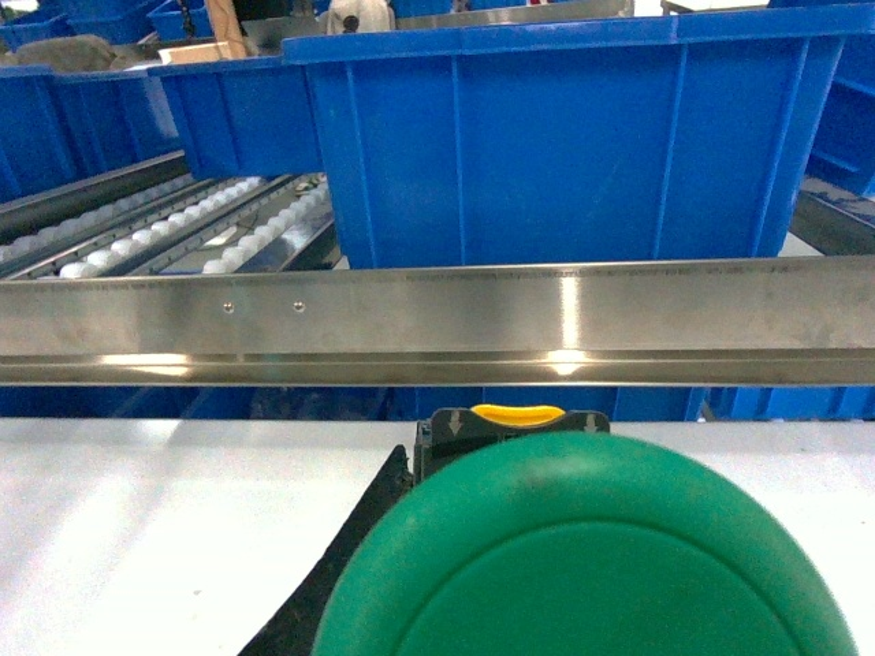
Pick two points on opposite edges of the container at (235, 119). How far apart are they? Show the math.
True span ≈ 16.6 cm
Edges: (230, 61), (240, 174)
Span in the image = √((240 − 230)² + (174 − 61)²) = 113 px
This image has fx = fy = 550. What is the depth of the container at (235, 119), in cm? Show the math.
Depth = focal length × true span / span in the image = 550 × 16.6 / 113 = 80.8 cm
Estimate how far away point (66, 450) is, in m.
0.53
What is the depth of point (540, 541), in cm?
6.6
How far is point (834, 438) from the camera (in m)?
0.45
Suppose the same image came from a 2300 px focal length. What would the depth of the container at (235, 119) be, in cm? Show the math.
Depth = focal length × true span / span in the image = 2300 × 16.6 / 113 = 337.9 cm
